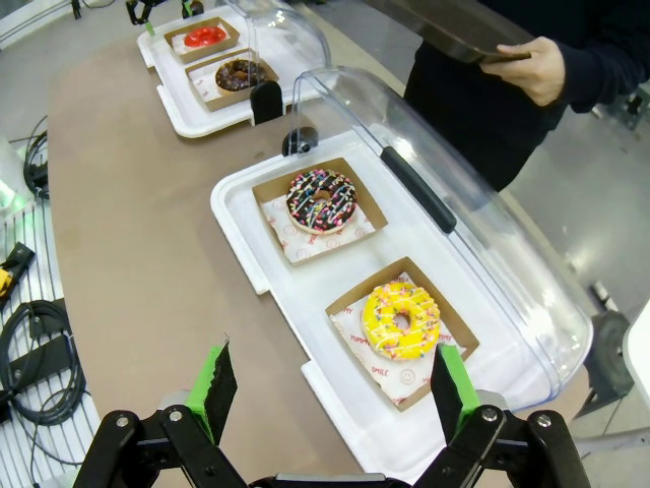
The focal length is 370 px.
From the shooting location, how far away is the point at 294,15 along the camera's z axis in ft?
1.623

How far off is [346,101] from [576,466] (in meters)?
0.363

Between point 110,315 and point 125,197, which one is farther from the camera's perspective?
point 125,197

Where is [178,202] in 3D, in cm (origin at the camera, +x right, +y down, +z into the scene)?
(-21.5, -7.2, 50.7)

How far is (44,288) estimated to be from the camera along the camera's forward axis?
22.49 inches

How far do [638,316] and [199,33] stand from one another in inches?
41.32

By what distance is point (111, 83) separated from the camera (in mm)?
642

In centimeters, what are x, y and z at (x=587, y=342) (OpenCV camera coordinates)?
(22.8, 7.8, 25.7)

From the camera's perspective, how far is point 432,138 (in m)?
0.351

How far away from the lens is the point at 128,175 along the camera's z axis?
1.725ft

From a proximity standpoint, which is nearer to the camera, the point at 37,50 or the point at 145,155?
the point at 145,155

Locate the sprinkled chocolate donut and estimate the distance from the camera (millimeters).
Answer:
[323,199], 479 millimeters

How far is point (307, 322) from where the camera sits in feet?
1.409

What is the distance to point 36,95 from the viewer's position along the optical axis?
176.1 centimetres

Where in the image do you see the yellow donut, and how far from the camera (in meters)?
[404, 321], 0.419 meters

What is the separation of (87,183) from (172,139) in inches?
6.40

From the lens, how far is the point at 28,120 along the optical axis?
1639 mm

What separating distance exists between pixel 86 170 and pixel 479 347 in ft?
2.185

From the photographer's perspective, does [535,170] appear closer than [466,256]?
No
